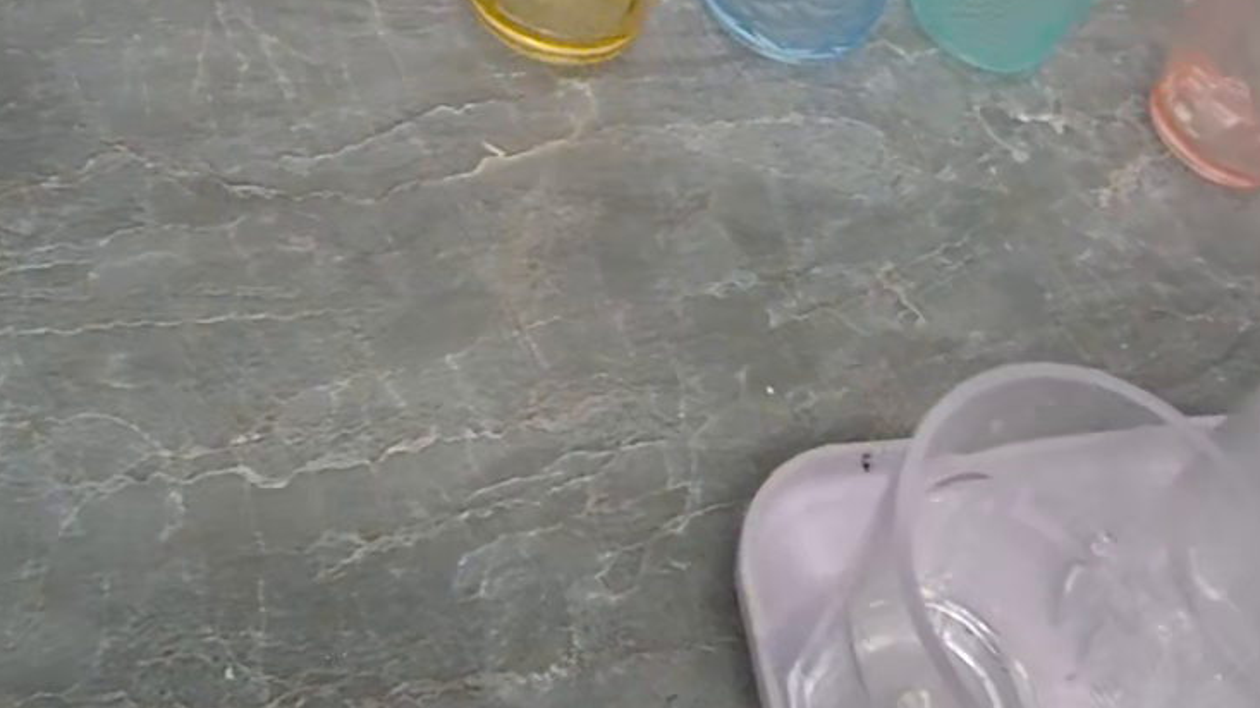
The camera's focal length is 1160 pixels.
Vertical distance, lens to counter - 26.3 centimetres
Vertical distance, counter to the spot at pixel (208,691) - 0.0 centimetres
